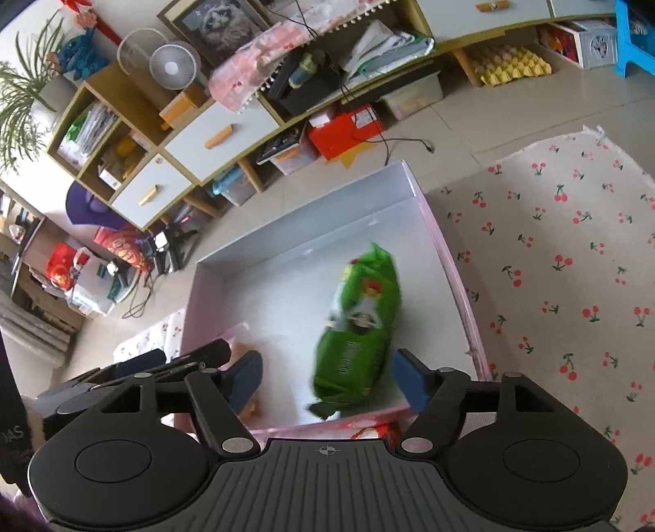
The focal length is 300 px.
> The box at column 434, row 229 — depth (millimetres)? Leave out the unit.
214
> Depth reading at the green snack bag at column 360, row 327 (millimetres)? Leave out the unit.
184
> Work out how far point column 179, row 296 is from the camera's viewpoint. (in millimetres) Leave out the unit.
1091
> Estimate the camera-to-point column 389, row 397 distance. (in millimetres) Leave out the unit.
192
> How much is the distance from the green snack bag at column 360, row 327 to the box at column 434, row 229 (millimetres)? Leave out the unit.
94
